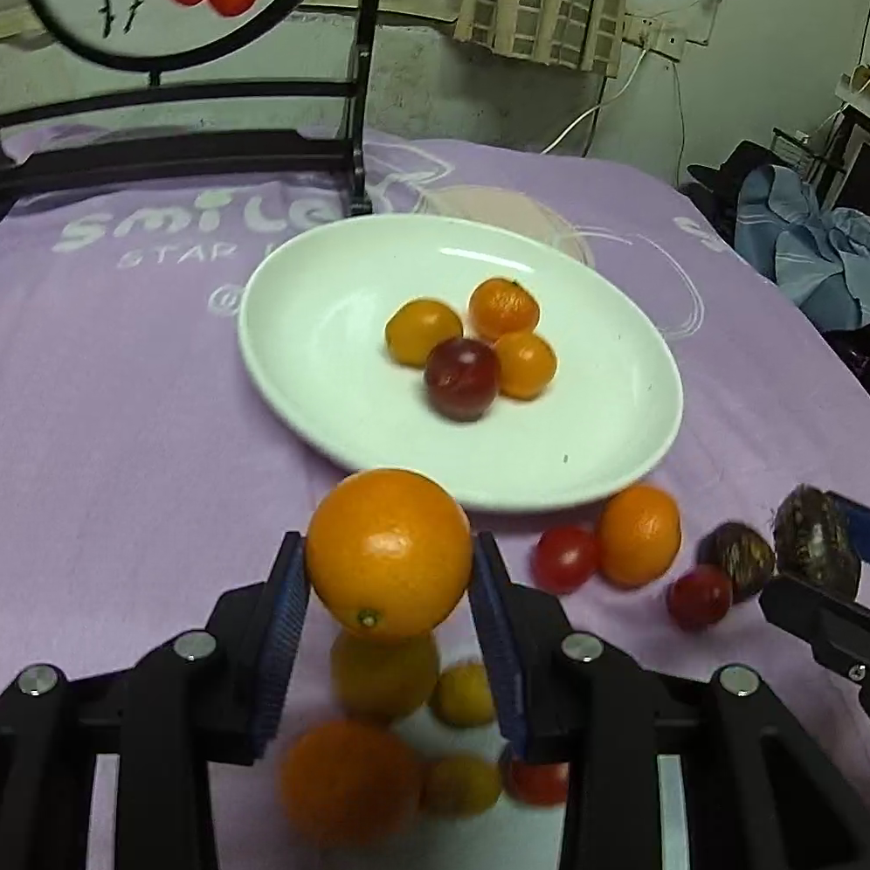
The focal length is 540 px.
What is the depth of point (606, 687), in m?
0.066
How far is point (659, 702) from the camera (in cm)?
6.8
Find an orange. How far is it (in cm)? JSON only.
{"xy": [388, 546], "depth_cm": 10.0}
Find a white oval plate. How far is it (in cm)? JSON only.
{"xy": [321, 301], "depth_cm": 32.2}
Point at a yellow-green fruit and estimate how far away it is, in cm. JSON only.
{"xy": [378, 680], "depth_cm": 15.7}
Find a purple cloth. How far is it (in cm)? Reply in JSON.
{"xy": [34, 455], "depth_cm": 22.2}
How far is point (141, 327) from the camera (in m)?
0.293
